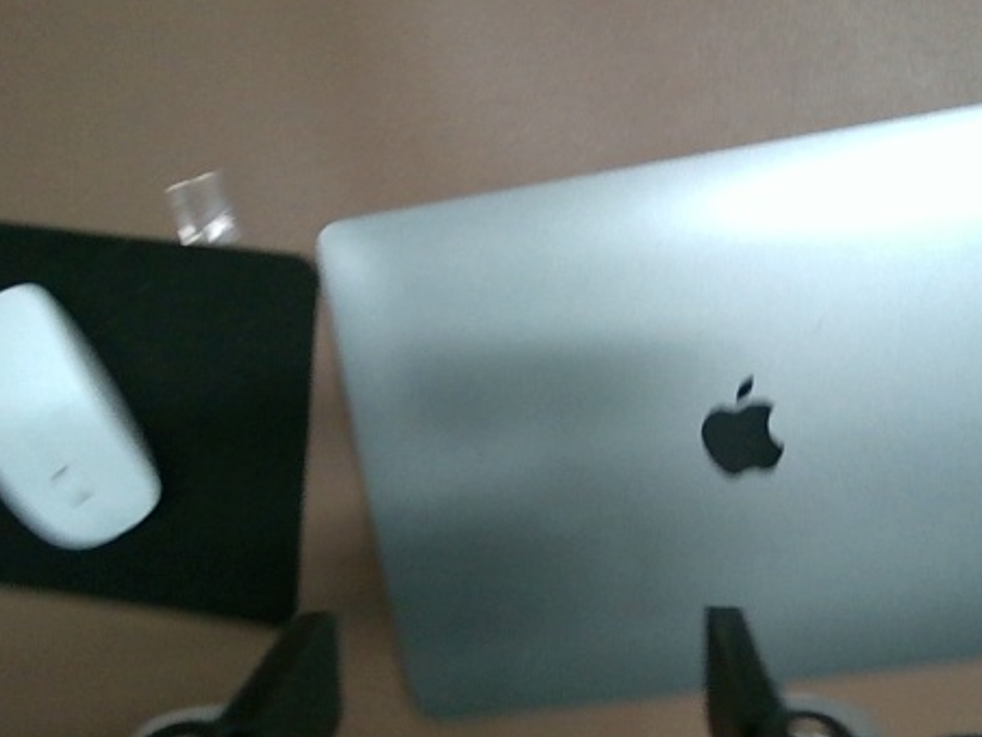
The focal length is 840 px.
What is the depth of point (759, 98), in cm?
32.1
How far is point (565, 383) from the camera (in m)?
0.33
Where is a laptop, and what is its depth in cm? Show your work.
Position in the image: (813, 381)
Opposite edges: (710, 153), (785, 678)
Size in the image = √((785 − 710)² + (678 − 153)²) = 530 px
Physical size ≈ 21.0 cm
Distance = focal length × physical size / size in the image = 840 × 21.0 / 530 = 33.3 cm
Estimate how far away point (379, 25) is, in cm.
33.2
